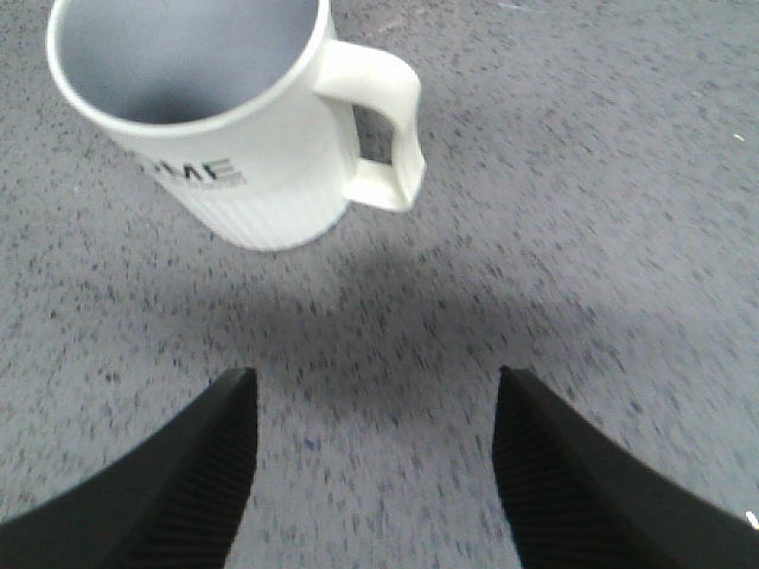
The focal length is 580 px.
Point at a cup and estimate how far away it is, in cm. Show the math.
Pixel: (267, 135)
Edge pixels: (97, 125), (415, 125)
Size in the image = 415 - 97 = 318 px
Actual size: about 9.1 cm
Distance from the camera = focal length * actual size / size in the image = 580 * 9.1 / 318 = 16.6 cm
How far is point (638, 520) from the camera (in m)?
0.065
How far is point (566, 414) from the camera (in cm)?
9.4
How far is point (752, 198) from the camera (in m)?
0.236
